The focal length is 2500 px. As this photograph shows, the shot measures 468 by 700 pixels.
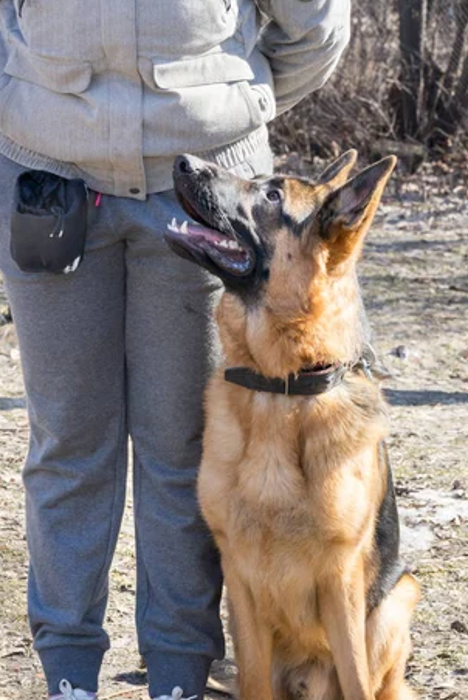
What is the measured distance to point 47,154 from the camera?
6104 millimetres

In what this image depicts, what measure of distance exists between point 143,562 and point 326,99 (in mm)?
15521

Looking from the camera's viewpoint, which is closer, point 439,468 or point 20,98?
point 20,98

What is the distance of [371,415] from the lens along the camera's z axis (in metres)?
6.65

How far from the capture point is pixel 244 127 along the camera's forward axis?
628 cm

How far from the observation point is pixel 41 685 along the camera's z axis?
24.9ft

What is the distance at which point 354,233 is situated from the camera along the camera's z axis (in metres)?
6.36

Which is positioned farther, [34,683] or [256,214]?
[34,683]

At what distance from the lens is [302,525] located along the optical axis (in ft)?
20.9

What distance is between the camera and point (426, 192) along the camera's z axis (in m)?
21.4

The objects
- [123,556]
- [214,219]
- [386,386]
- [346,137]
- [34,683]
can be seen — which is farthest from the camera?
[346,137]

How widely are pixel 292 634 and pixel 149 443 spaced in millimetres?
691

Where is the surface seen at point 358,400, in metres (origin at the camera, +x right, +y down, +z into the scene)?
(0.33, 0.13, 6.64)

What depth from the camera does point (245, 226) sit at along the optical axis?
630 cm

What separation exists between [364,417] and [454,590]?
99.5 inches

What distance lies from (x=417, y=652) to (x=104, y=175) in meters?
2.62

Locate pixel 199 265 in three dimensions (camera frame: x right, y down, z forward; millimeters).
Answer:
(-87, -210, 6228)

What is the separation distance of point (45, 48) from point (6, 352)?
8504 mm

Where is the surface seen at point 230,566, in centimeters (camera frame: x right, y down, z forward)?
(-1, 57, 665)

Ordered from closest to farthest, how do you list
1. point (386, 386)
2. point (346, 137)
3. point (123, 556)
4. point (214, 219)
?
point (214, 219) < point (123, 556) < point (386, 386) < point (346, 137)

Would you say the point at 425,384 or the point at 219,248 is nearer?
the point at 219,248

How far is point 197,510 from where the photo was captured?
6750 mm

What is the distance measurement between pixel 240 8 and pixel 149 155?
50cm
